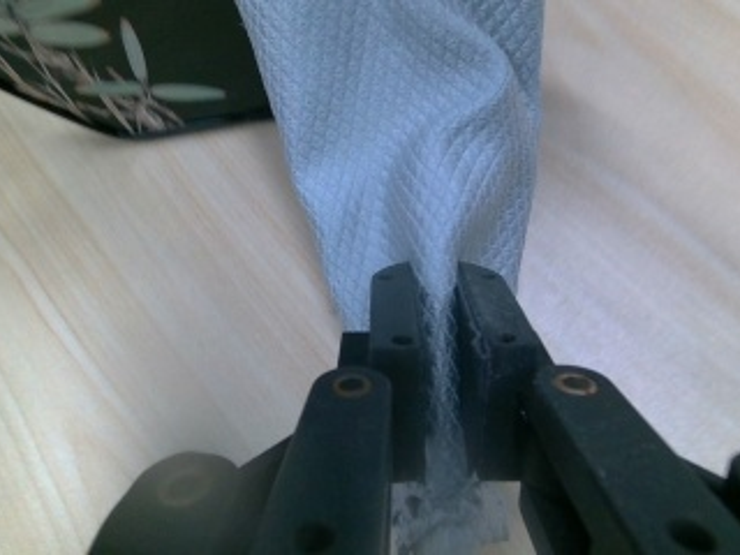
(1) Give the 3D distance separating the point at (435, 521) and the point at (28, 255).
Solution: about 15.1 centimeters
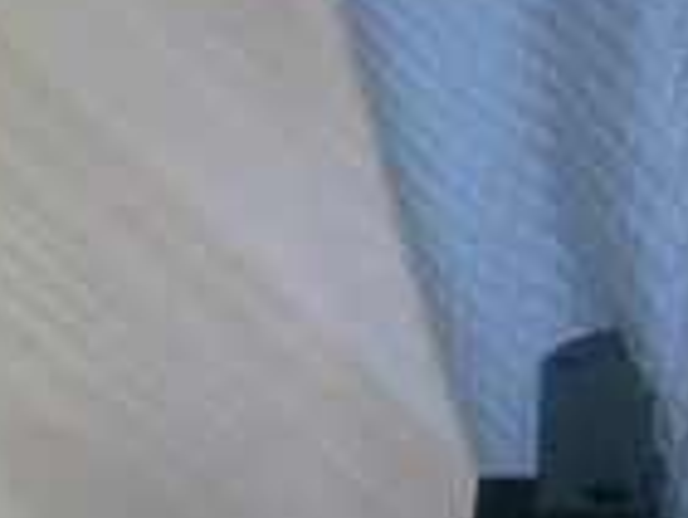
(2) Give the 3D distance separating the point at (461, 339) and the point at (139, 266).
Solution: about 5.2 centimeters
